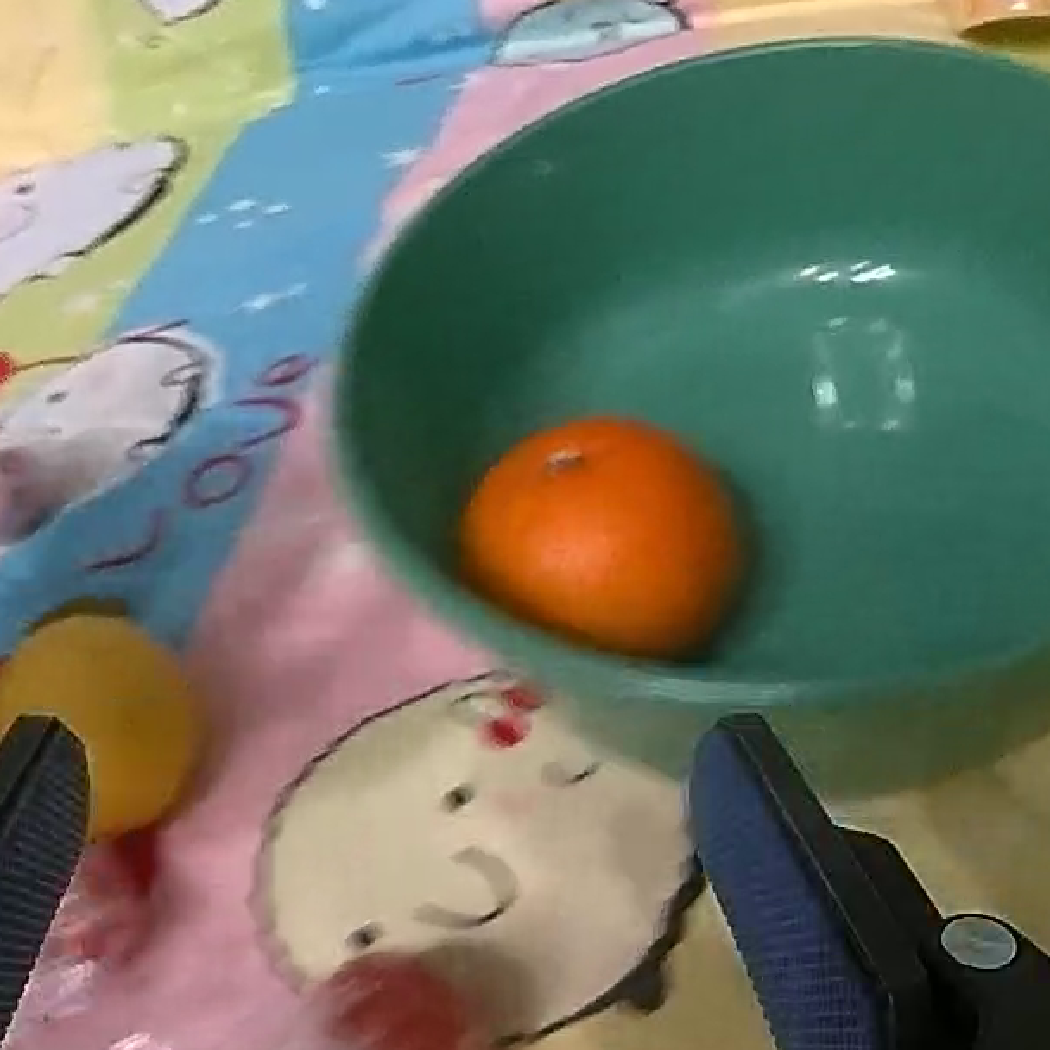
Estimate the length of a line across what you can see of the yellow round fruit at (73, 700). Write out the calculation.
Actual size ≈ 5.5 cm
Endpoints: (12, 652), (186, 789)
Size in pixels = sqrt((186 - 12)^2 + (789 - 652)^2) = 221 px
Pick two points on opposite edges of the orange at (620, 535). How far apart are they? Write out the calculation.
Actual size ≈ 6.2 cm
Endpoints: (483, 477), (737, 586)
Size in pixels = sqrt((737 - 483)^2 + (586 - 477)^2) = 276 px
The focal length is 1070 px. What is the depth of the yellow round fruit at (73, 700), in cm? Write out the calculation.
Distance = focal length * actual size / size in pixels = 1070 * 5.5 / 221 = 26.6 cm
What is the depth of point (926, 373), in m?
0.269
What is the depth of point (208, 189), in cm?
51.0
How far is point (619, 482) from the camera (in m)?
0.223
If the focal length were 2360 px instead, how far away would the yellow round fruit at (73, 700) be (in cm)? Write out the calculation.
Distance = focal length * actual size / size in pixels = 2360 * 5.5 / 221 = 58.7 cm
